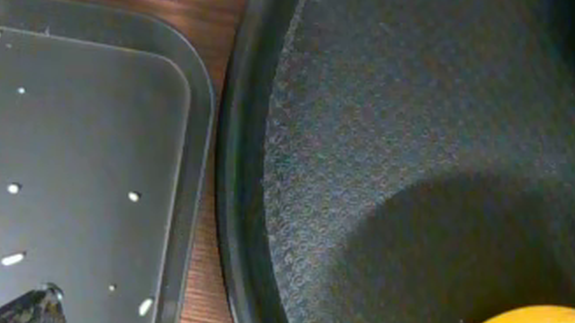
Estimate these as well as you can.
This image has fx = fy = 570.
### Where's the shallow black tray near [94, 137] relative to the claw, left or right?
left

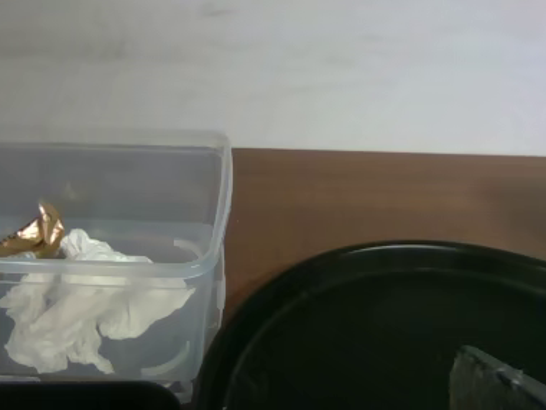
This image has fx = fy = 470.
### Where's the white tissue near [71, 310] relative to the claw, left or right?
left

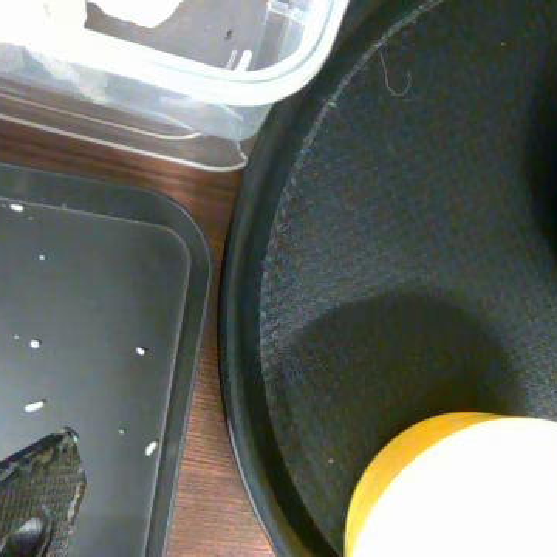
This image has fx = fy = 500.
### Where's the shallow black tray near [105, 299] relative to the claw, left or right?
left

